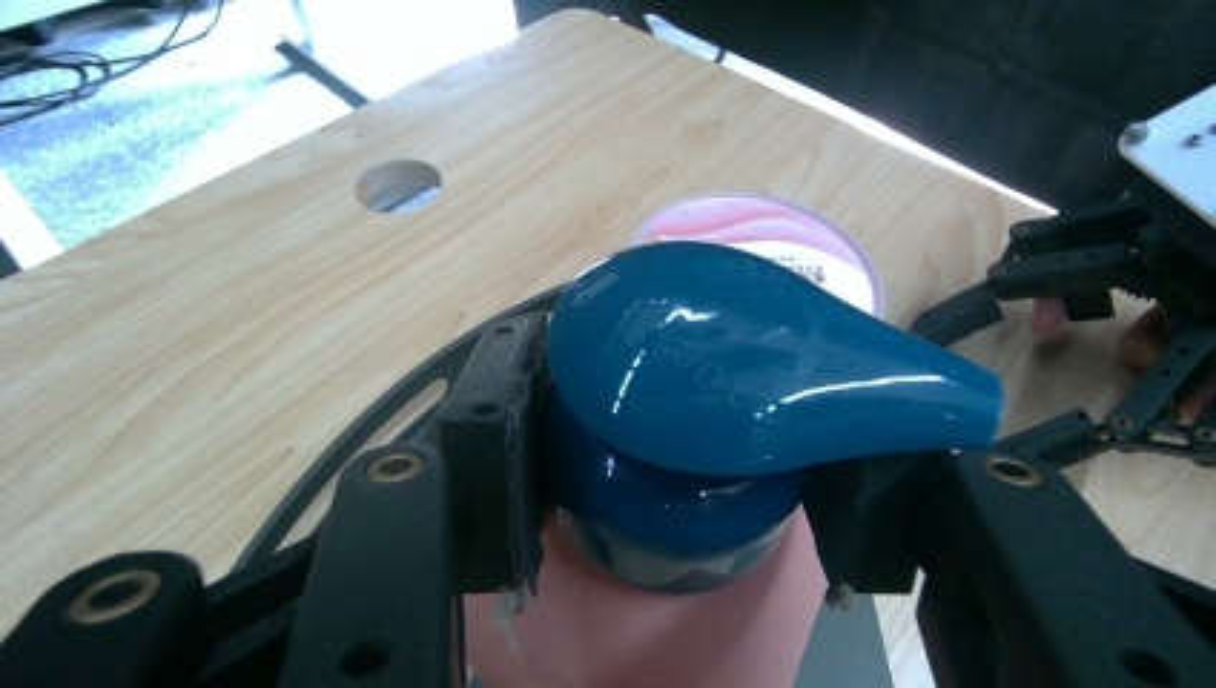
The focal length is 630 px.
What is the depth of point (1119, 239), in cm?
25.7
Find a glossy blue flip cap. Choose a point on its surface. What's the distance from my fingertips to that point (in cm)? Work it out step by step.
Where the fingertips would meet: pixel (661, 386), depth ≈ 11.4 cm
Glossy blue flip cap: pixel (727, 374), depth ≈ 7.6 cm
Ahead = object depth - fingertip depth = 7.6 - 11.4 = -3.8 cm
Right of the fingertips ≈ 0.5 cm
Down from the fingertips ≈ -0.4 cm
Straight-line distance = sqrt(ahead^2 + right^2 + down^2) = sqrt((-3.8)^2 + 0.5^2 + (-0.4)^2) = 3.9 cm
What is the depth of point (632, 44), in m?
0.479
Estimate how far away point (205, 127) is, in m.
1.371
